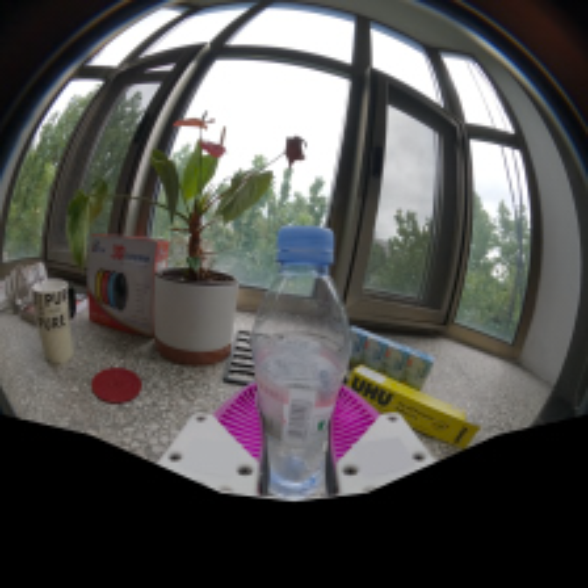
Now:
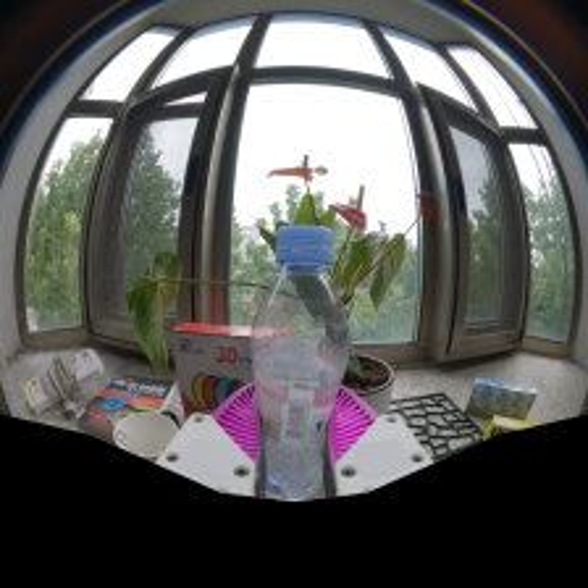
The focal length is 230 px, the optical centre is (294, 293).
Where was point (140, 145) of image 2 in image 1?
[115, 104]
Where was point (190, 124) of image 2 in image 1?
[153, 88]
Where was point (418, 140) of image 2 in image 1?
[352, 114]
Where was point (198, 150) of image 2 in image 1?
[152, 109]
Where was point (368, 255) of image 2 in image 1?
[239, 187]
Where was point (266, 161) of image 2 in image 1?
hidden
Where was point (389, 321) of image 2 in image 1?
hidden
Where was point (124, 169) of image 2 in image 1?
[99, 122]
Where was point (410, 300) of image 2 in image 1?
hidden
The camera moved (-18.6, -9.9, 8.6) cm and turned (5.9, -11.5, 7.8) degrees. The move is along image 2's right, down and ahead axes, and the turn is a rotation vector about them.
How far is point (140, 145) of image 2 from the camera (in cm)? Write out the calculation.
Match in image 1: (115, 104)
Lens distortion: too large to triangulate
Depth ≈ 64.0 cm
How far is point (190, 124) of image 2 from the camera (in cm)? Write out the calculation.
Match in image 1: (153, 88)
Lens distortion: too large to triangulate
Depth ≈ 63.4 cm
